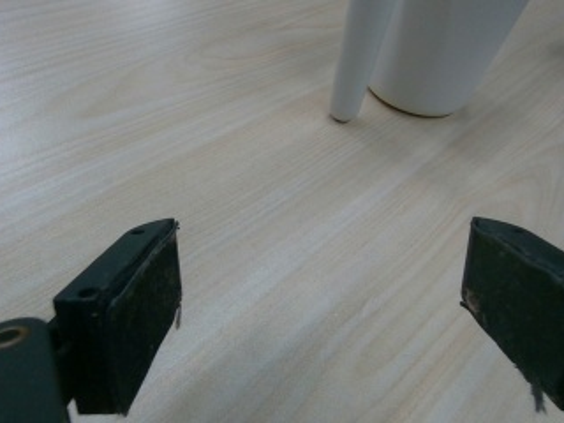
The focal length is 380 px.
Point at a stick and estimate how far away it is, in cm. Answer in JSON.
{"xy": [356, 60], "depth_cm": 19.5}
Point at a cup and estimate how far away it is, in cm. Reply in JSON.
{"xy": [437, 53], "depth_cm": 21.4}
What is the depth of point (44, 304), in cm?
13.3
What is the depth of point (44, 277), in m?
0.139
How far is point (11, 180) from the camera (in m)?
0.164
